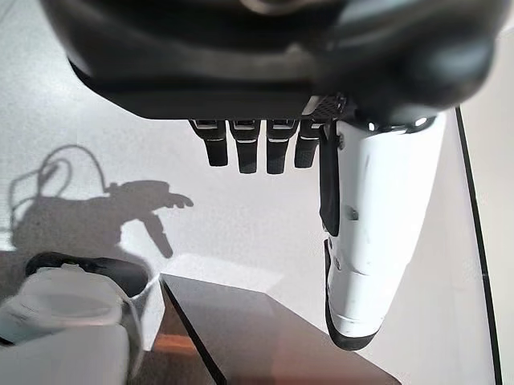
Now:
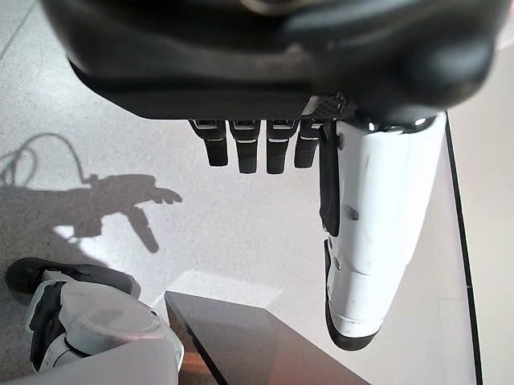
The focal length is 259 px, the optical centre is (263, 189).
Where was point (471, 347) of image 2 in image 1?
[490, 337]
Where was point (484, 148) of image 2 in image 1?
[497, 133]
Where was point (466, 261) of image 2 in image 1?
[481, 249]
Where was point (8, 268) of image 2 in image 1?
[29, 260]
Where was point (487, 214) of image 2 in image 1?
[503, 200]
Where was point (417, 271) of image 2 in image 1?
[430, 260]
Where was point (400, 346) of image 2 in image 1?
[415, 335]
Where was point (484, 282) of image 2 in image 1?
[501, 270]
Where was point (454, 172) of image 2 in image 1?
[466, 159]
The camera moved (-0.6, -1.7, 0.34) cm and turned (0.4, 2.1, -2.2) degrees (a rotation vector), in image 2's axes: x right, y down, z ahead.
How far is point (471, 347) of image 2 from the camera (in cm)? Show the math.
Same point in image 1: (490, 337)
Lens distortion: small
Corrected for the turn = (490, 337) rotated by (-0.4, -2.1, 2.2) degrees = (469, 343)
Parallax in y = 343 - 347 = -4 px, too small to triangulate
Depth ~ 134.2 cm
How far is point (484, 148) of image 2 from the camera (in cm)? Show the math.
Same point in image 1: (497, 133)
Lens distortion: small
Corrected for the turn = (497, 133) rotated by (-0.4, -2.1, 2.2) degrees = (482, 145)
Parallax in y = 145 - 148 = -3 px, too small to triangulate
Depth ~ 150.3 cm
